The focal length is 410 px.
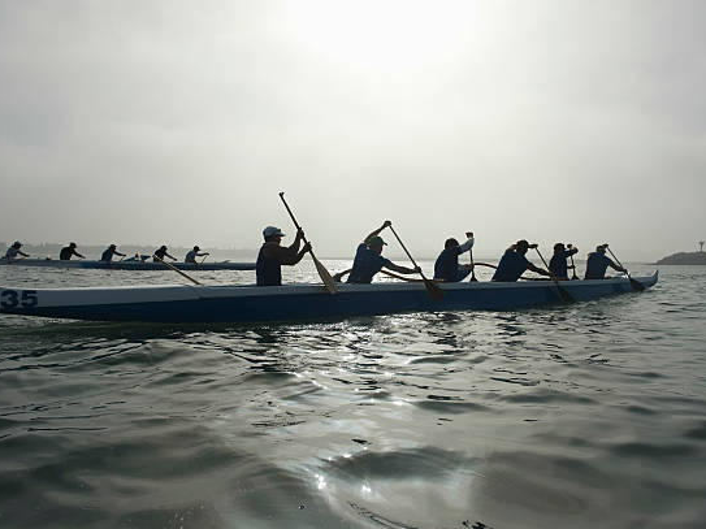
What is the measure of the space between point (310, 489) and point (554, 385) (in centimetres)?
327

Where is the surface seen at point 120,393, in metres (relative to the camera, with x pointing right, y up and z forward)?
(-2.32, -1.29, 4.17)

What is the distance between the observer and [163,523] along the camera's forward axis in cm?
204

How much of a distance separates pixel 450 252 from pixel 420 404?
744 centimetres

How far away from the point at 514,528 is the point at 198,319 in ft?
22.8

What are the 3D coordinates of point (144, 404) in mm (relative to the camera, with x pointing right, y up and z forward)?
(-1894, -1285, 3811)

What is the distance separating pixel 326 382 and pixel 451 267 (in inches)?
280

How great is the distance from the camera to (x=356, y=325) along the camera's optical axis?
8.33m

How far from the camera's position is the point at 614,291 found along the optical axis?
50.7 feet

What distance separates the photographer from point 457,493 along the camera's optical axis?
2344 mm

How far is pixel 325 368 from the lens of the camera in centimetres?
512

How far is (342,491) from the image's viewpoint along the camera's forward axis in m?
2.33

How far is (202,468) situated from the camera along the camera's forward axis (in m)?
2.61

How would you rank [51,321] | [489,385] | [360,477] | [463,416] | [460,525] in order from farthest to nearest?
1. [51,321]
2. [489,385]
3. [463,416]
4. [360,477]
5. [460,525]

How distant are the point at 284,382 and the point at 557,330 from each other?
19.5ft

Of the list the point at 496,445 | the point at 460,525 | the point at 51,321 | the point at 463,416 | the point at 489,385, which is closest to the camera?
the point at 460,525

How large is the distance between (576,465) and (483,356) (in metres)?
3.20

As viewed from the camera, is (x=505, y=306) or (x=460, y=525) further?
(x=505, y=306)

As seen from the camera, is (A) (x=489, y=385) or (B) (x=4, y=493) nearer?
(B) (x=4, y=493)

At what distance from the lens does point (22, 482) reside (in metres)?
2.45

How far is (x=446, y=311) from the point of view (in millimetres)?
10265

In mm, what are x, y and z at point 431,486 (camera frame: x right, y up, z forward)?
(458, -1304, 2404)

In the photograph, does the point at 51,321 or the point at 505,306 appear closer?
the point at 51,321
